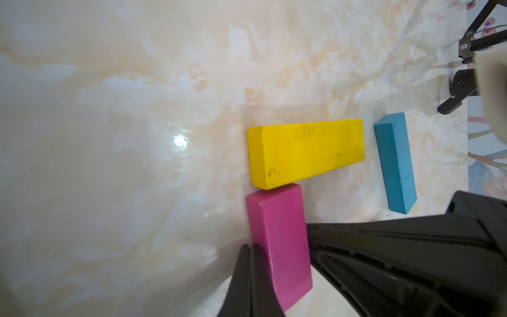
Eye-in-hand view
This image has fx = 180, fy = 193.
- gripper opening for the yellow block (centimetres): 2.8
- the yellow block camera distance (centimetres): 9.8
